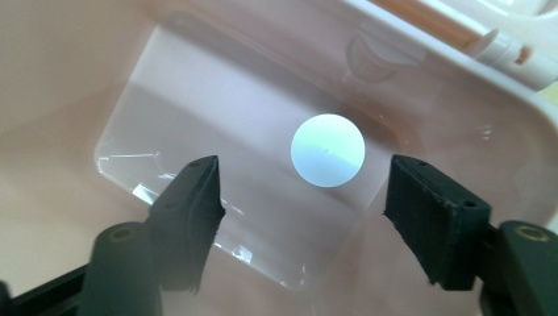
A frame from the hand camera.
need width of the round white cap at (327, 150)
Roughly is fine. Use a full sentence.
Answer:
The real width of the round white cap at (327, 150) is roughly 4cm.
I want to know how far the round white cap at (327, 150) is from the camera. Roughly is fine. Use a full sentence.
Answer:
The round white cap at (327, 150) is at a depth of 16cm.
